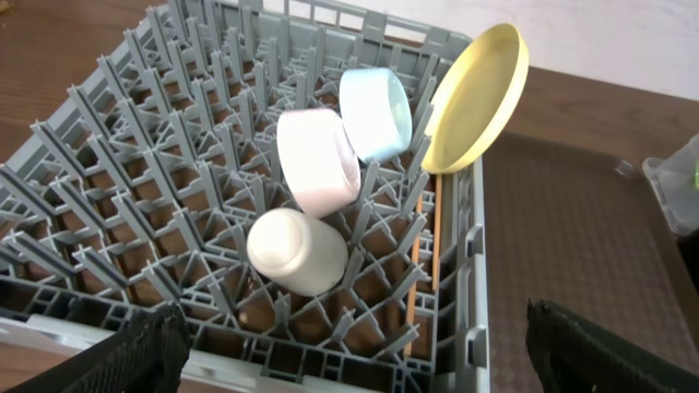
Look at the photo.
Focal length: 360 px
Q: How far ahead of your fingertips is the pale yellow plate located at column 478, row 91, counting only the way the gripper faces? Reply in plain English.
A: Projected onto the approach axis, the distance from the fingertips to the pale yellow plate located at column 478, row 91 comes to 373 mm.
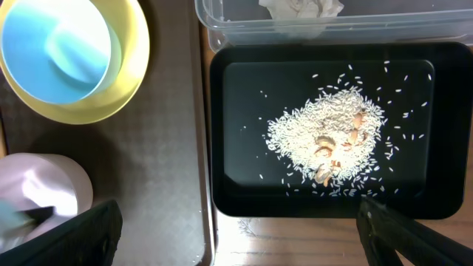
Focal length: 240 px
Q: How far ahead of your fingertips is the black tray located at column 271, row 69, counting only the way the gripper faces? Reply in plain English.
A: Projected onto the approach axis, the distance from the fingertips to the black tray located at column 271, row 69 comes to 222 mm.
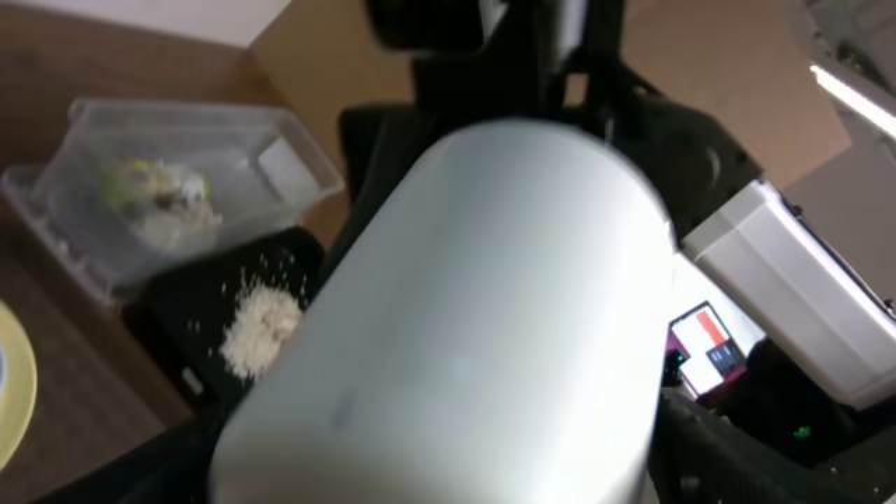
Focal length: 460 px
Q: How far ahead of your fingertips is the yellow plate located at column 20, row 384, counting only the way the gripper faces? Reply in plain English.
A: Projected onto the approach axis, the distance from the fingertips to the yellow plate located at column 20, row 384 comes to 151 mm.
